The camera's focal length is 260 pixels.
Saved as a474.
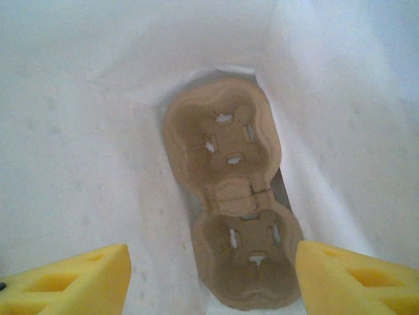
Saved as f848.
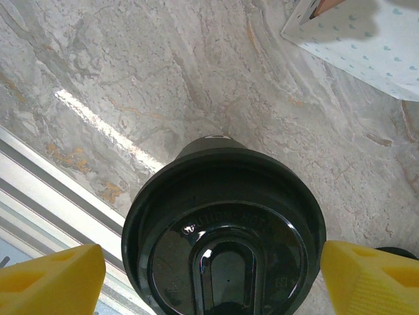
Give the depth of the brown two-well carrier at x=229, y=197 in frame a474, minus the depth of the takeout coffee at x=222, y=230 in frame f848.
14.9 cm
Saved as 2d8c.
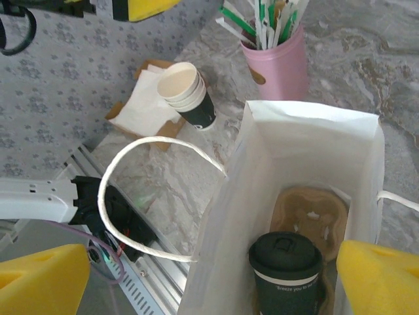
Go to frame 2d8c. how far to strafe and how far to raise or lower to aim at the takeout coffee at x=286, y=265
8.6 cm to the right, 16.2 cm down
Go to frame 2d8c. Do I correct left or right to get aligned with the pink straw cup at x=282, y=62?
right
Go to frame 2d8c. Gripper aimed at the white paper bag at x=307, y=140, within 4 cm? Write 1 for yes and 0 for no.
0
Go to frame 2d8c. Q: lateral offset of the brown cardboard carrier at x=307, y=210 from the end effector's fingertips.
15.9 cm to the right
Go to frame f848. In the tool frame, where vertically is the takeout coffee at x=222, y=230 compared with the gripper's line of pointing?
0.6 cm up
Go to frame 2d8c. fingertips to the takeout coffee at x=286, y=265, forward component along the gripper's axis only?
13.9 cm
